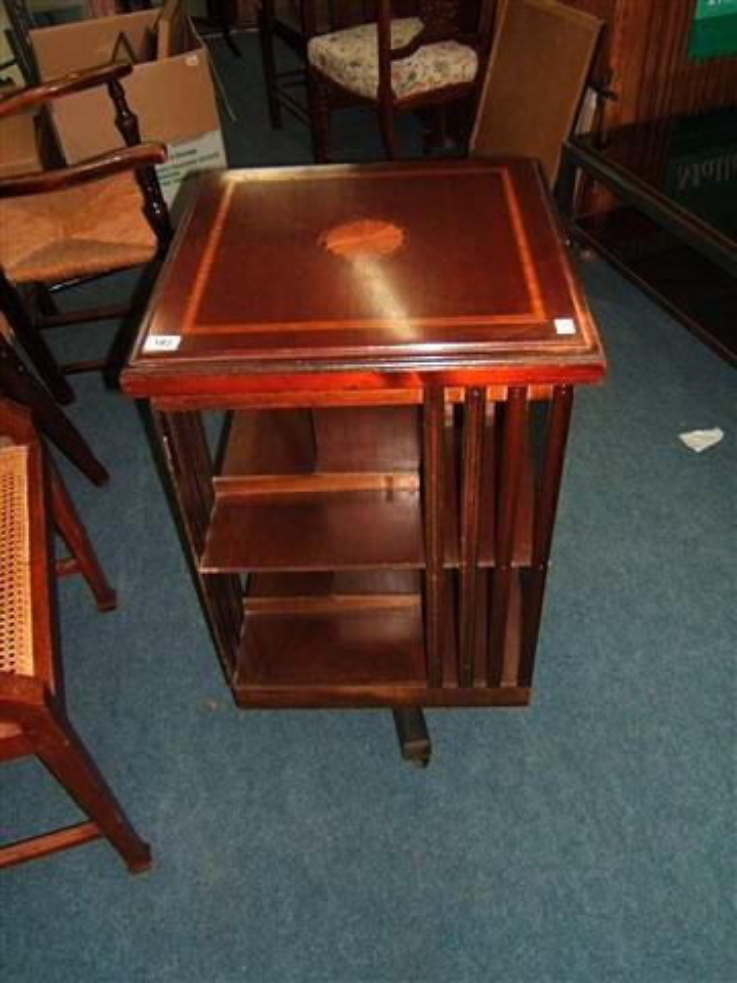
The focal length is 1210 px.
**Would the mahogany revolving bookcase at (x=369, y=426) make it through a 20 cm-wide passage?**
No.

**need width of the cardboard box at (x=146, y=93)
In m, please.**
0.412 m.

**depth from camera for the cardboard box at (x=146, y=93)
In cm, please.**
266.0 cm.

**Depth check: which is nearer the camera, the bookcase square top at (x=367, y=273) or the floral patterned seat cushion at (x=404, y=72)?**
The bookcase square top.

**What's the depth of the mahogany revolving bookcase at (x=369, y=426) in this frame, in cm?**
165.5 cm.

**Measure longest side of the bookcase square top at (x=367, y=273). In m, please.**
0.489 m.

